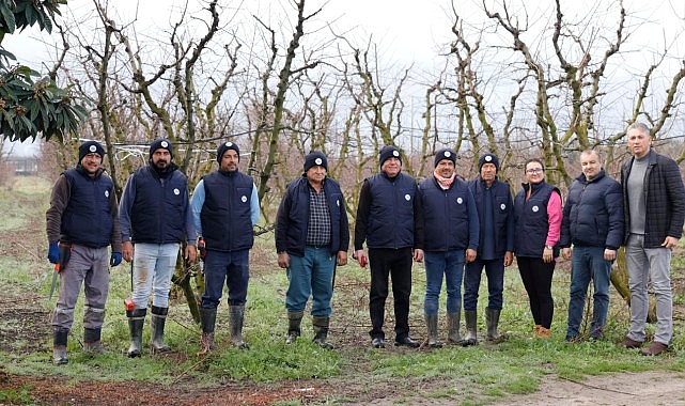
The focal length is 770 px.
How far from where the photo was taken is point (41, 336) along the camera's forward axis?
8.41 m

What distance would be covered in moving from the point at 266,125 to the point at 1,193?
145 ft

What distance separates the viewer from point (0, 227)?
87.8 feet

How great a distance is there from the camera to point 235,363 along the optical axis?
6.62m

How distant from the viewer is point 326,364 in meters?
6.73

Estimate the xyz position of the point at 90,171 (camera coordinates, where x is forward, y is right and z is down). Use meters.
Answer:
(7.09, -2.33, -0.29)

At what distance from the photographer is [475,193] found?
26.2 feet

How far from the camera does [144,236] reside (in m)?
7.11

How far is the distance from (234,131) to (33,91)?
530 inches

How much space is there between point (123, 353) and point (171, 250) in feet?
3.60

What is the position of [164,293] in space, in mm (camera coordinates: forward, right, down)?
(7316, -1704, 862)

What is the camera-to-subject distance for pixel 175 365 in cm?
679

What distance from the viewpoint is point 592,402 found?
18.4 ft

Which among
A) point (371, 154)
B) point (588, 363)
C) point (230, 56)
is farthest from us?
point (371, 154)

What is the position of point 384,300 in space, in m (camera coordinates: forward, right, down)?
(7.82, 0.43, 1.00)

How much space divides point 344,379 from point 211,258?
179 cm

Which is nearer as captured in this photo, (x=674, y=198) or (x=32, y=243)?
(x=674, y=198)

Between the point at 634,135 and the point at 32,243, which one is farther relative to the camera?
the point at 32,243

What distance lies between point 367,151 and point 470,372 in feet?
42.0

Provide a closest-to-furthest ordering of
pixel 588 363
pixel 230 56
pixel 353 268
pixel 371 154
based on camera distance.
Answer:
pixel 588 363, pixel 230 56, pixel 353 268, pixel 371 154

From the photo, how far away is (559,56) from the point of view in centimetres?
970

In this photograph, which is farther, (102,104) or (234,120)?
(234,120)

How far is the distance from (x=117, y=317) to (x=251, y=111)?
937 centimetres
